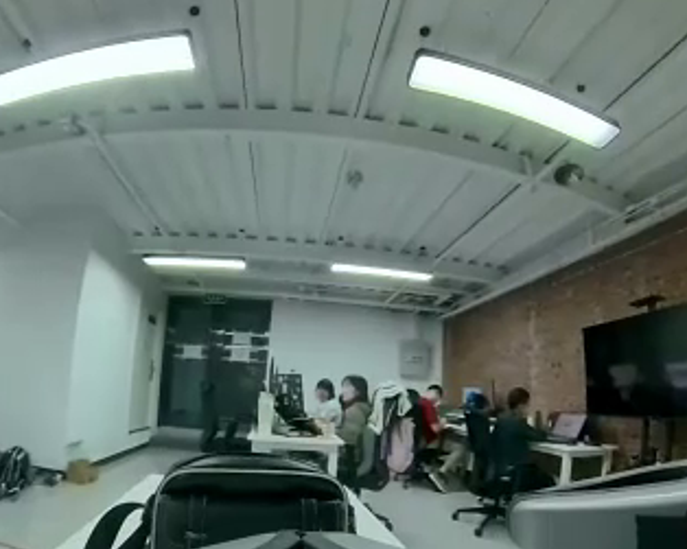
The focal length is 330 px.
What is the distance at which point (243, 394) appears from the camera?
441.2 centimetres

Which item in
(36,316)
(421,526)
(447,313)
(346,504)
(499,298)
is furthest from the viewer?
(447,313)

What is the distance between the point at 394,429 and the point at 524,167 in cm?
221.3

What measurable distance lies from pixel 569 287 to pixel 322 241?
277.6cm

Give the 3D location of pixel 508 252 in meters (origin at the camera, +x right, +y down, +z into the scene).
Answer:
(1.995, -0.330, 4.001)

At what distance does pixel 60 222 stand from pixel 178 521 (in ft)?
13.03

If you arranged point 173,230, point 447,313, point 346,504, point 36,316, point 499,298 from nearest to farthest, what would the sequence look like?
point 346,504, point 36,316, point 173,230, point 499,298, point 447,313

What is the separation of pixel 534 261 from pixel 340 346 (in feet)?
9.32

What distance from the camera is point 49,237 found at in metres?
2.82

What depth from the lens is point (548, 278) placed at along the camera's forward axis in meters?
3.60

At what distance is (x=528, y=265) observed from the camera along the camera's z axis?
4029 mm

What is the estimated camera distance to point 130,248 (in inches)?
146.31

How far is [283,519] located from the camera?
314 millimetres

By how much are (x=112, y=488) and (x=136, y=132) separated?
297.8 centimetres

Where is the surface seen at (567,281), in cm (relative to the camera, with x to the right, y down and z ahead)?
(236.2, -4.5, 330.1)

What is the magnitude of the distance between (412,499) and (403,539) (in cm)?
100.8

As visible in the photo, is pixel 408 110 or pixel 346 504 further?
pixel 408 110

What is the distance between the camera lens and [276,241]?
13.309 ft

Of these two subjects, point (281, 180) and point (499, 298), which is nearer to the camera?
point (281, 180)

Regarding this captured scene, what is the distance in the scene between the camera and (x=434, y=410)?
3569mm

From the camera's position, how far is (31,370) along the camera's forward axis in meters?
2.30

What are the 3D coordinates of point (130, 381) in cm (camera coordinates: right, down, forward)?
(-278.6, 127.8, 359.7)

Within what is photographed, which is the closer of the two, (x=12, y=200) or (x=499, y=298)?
(x=12, y=200)
